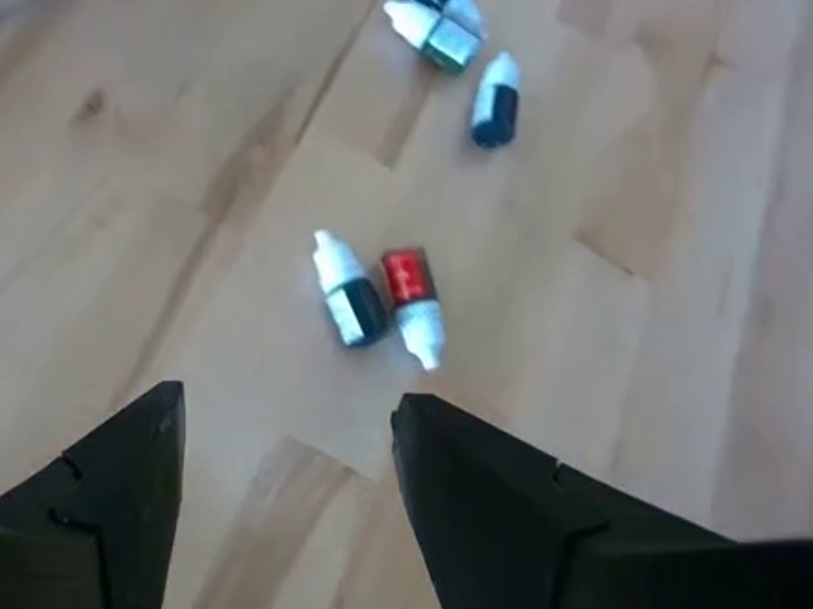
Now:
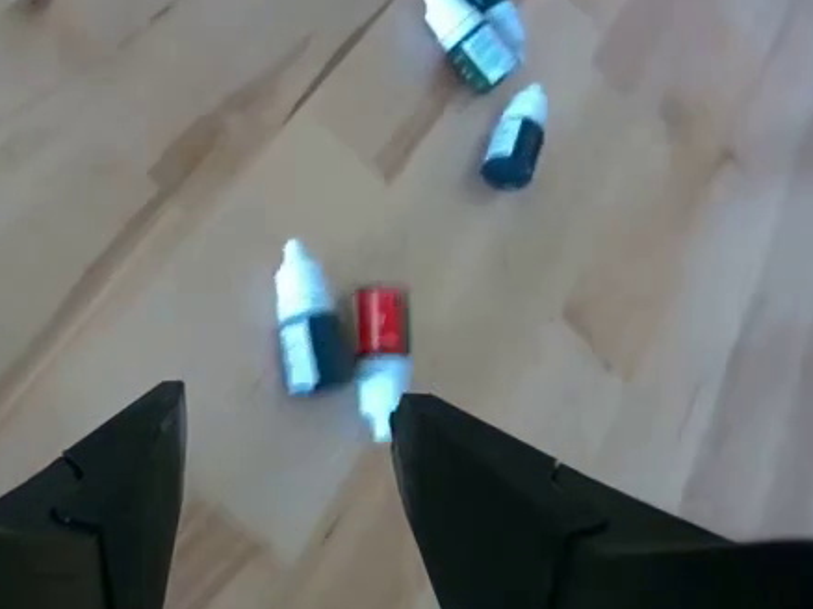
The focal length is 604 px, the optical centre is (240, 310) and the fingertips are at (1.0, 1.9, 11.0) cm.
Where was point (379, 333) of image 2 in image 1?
[407, 287]
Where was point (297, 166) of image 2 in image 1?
[314, 172]
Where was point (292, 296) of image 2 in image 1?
[330, 272]
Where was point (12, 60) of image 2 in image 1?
[82, 155]
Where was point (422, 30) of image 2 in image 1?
[394, 39]
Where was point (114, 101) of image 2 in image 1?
[161, 164]
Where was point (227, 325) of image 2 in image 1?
[284, 305]
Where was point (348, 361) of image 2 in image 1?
[386, 313]
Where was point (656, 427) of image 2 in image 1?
[692, 318]
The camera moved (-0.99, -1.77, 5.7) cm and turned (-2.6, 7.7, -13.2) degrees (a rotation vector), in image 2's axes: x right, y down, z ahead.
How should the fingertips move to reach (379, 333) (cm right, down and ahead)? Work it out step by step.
Match in image 1: (407, 287)
Lens distortion: small
With the camera's turn undone = (407, 287) rotated by (2.6, -7.7, 13.2) degrees = (327, 289)
Parallax in x = 327 - 379 = -52 px
Pixels from centre = 327 - 240 = 87 px
Depth = (focal length * move right - pixels from centre * move ahead) / parallax = (604 * (-0.99) - 87 * 5.7) / (-52) = (-597.96 - 495.9) / (-52) = -1093.86 / (-52) = 21.0 cm
Right of the camera = (x - centre x) * depth / focal length = (379 - 240) * 21.0 / 604 = 4.8 cm
Down from the camera = (y - centre y) * depth / focal length = (333 - 310) * 21.0 / 604 = 0.8 cm
From the fingertips = (right, down, depth) - fingertips = (4.8, 0.8, 21.0) - (1.0, 1.9, 11.0) = (3.8, -1.1, 10.0) cm
Between the fingers? no
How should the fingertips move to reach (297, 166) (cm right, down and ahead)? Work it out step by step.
Match in image 1: (314, 172)
Lens distortion: small
With the camera's turn undone = (314, 172) rotated by (2.6, -7.7, 13.2) degrees = (266, 156)
Parallax in x = 266 - 297 = -31 px
Pixels from centre = 266 - 240 = 26 px
Depth = (focal length * move right - pixels from centre * move ahead) / parallax = (604 * (-0.99) - 26 * 5.7) / (-31) = (-597.96 - 148.2) / (-31) = -746.16 / (-31) = 24.1 cm
Right of the camera = (x - centre x) * depth / focal length = (297 - 240) * 24.1 / 604 = 2.3 cm
Down from the camera = (y - centre y) * depth / focal length = (166 - 310) * 24.1 / 604 = -5.7 cm
From the fingertips = (right, down, depth) - fingertips = (2.3, -5.7, 24.1) - (1.0, 1.9, 11.0) = (1.3, -7.6, 13.1) cm
Between the fingers? no
